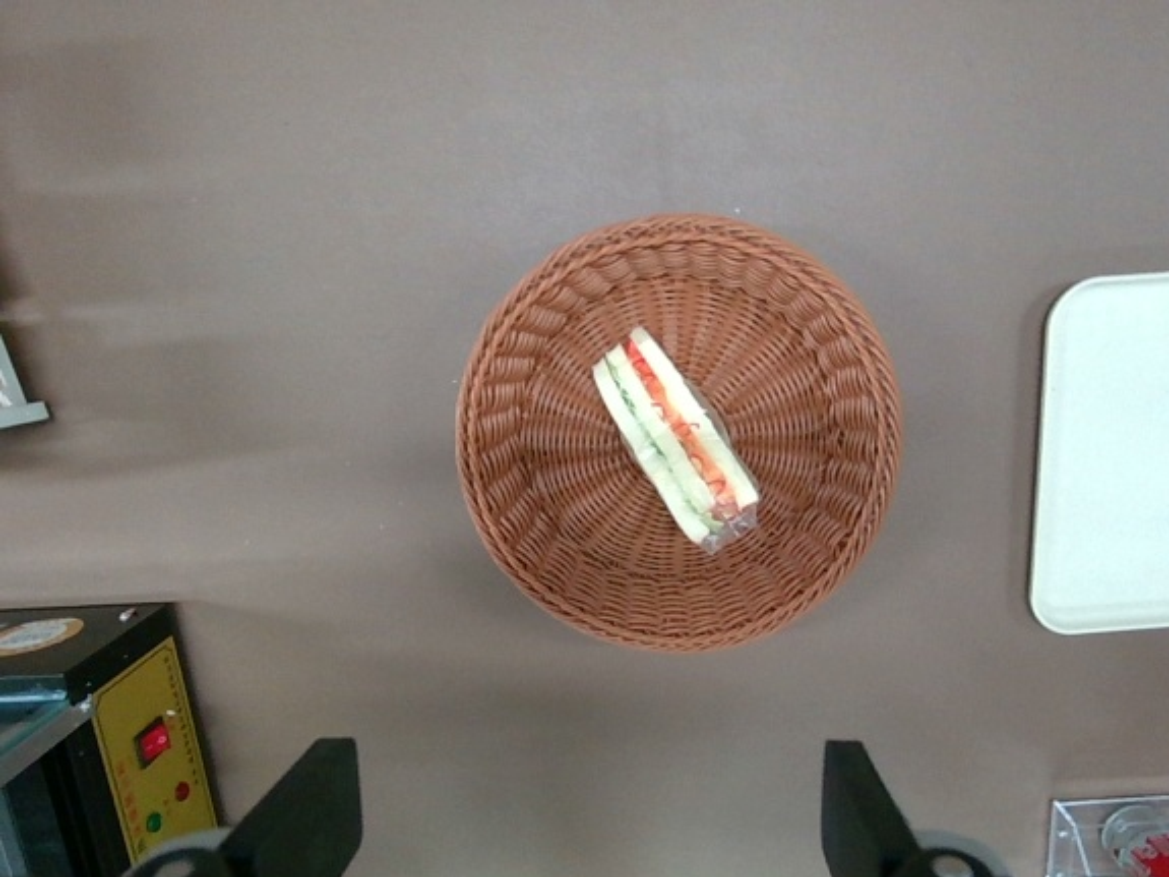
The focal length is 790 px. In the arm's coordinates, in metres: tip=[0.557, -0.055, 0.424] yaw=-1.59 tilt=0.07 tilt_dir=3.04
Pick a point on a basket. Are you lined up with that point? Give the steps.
Basket: pixel (531, 511)
Where the gripper would land: (635, 456)
Offset right in the picture ≈ -0.078 m
Offset up in the picture ≈ -0.052 m
Picture right, in the arm's axes = (cos(yaw), sin(yaw)) = (cos(-1.59), sin(-1.59)) = (-0.019, -1.000)
Picture up, in the arm's axes = (-sin(yaw), cos(yaw)) = (1.000, -0.019)
Move = offset right · picture right + offset up · picture up = -0.078 · (-0.019, -1.000) + (-0.052) · (1.000, -0.019) = (-0.051, 0.079) m
New position = tip + move = (0.557, -0.055) + (-0.051, 0.079) = (0.506, 0.024) m
Distance to move = √((-0.051)² + 0.079²) = 0.094 m
Lined up (within 0.02 m)? 0.094 ≥ 0.02, so no
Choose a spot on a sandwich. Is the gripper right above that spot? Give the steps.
Sandwich: pixel (678, 440)
Where the gripper would land: (635, 456)
Offset right in the picture ≈ 0.026 m
Offset up in the picture ≈ 0.010 m
Picture right, in the arm's axes = (cos(yaw), sin(yaw)) = (cos(-1.59), sin(-1.59)) = (-0.019, -1.000)
Picture up, in the arm's axes = (-sin(yaw), cos(yaw)) = (1.000, -0.019)
Move = offset right · picture right + offset up · picture up = 0.026 · (-0.019, -1.000) + 0.010 · (1.000, -0.019) = (0.010, -0.026) m
New position = tip + move = (0.557, -0.055) + (0.010, -0.026) = (0.567, -0.081) m
Distance to move = √(0.010² + (-0.026)²) = 0.028 m
Lined up (within 0.02 m)? 0.028 ≥ 0.02, so no
